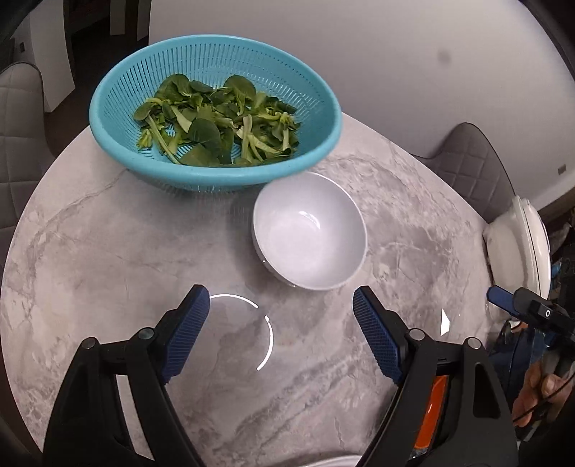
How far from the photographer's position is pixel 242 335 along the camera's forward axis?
0.218m

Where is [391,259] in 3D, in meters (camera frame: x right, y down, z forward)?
(0.169, 0.042, 0.310)

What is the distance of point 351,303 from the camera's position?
0.267 m

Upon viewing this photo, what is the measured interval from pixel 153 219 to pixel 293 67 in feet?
0.949

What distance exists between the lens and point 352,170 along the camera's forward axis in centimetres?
34.2

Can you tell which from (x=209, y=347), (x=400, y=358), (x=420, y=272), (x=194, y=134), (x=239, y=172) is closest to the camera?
(x=400, y=358)

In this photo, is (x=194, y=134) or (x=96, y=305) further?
(x=194, y=134)

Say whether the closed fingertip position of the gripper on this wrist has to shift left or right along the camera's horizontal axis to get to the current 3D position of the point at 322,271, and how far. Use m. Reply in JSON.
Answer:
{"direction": "right", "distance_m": 0.048}

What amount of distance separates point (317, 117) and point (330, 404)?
36.8 cm

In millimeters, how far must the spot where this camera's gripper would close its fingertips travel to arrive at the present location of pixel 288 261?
126

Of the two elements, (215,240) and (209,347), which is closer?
(209,347)

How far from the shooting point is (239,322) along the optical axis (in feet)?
0.731

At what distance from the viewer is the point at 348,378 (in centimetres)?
22.9

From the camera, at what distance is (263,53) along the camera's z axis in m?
0.268

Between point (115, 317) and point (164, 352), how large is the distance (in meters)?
0.190

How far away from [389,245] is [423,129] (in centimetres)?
75.9

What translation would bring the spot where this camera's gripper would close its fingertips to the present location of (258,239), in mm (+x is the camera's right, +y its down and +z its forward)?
(-21, -28, 72)

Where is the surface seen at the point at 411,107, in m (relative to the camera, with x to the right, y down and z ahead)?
(0.505, -0.484, 0.652)

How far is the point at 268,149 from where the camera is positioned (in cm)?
26.7

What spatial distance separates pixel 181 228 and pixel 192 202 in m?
0.034

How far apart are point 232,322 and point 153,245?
0.123 m

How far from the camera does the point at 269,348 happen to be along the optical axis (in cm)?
22.0

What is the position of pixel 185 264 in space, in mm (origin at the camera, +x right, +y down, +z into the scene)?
(-105, 35, 226)

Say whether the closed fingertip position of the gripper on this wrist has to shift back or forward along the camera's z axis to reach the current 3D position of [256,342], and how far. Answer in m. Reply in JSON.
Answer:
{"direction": "forward", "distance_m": 0.089}

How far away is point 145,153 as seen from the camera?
0.240 m

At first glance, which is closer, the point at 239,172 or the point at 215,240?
the point at 239,172

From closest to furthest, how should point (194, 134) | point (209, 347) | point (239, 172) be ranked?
point (239, 172), point (209, 347), point (194, 134)
